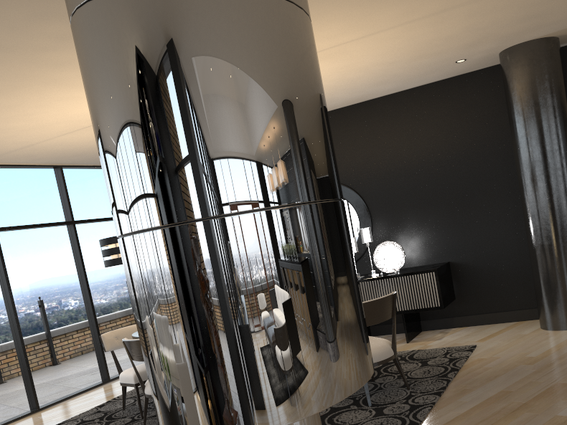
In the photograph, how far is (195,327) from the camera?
164 cm

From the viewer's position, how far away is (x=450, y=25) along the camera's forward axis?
5012 millimetres

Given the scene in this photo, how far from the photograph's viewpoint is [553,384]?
14.2ft

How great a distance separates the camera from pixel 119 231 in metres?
1.76

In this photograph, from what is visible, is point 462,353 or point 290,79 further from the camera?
point 462,353

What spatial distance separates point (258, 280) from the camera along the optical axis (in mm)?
1695

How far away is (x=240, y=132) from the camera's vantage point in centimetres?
172

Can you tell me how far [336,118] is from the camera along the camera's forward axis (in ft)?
25.0

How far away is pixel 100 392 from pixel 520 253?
16.5 feet

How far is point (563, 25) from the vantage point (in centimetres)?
565

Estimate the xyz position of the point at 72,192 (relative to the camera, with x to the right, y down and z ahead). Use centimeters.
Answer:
(-261, -23, 809)

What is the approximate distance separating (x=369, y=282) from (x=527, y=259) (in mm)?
1701

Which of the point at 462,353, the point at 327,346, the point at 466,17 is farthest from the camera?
the point at 462,353

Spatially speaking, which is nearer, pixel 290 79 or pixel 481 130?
pixel 290 79

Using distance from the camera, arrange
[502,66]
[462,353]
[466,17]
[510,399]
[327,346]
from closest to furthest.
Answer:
[327,346] → [510,399] → [466,17] → [462,353] → [502,66]

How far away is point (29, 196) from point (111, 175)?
6.27 metres

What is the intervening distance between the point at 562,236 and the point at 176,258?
5154mm

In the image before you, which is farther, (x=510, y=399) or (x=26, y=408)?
(x=26, y=408)

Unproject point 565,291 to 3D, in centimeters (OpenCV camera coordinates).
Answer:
(269, 74, 590)

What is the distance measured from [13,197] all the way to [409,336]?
4.67 metres

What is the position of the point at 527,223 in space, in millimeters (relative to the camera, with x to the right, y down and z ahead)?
(2392, 109, 6164)

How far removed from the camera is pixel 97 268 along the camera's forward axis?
321 inches

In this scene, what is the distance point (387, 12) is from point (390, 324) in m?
4.04
